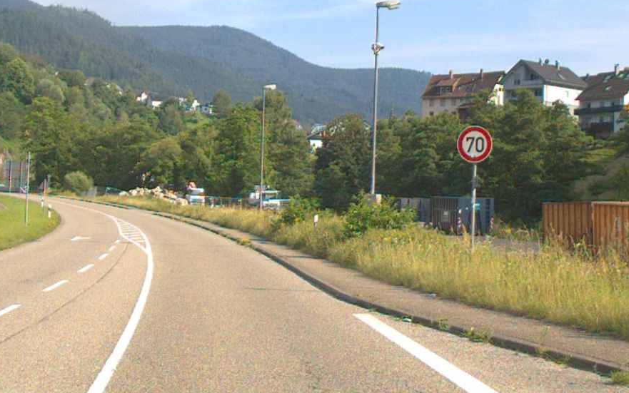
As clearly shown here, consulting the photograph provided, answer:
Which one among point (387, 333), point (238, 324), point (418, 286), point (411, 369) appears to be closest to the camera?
point (411, 369)

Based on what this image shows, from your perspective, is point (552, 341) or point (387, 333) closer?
point (552, 341)

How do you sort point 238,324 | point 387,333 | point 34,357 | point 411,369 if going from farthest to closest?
point 238,324, point 387,333, point 34,357, point 411,369

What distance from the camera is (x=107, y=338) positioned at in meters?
14.2

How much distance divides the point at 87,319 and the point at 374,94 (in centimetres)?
2412

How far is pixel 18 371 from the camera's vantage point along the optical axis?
1127cm

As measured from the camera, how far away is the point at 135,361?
470 inches

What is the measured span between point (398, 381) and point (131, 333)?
517cm

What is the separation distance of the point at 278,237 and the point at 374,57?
958 centimetres

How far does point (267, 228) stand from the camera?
4987cm

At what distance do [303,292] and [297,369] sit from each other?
10.2 m

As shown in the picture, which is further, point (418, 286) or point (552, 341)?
point (418, 286)

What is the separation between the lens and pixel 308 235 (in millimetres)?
37223

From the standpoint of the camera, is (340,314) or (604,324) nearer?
(604,324)

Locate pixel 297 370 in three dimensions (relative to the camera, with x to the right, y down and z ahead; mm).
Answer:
(-167, 1634, 11341)

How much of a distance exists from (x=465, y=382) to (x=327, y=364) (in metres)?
1.82

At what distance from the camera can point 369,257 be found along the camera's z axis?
26.9m

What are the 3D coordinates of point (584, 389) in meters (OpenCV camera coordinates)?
(2.37, 1.62, 10.19)

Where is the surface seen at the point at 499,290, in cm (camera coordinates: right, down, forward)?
(280, 136, 1753)

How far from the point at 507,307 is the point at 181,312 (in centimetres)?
506

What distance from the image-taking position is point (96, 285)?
78.4 feet

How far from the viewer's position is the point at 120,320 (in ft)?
53.9

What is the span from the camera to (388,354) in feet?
41.4
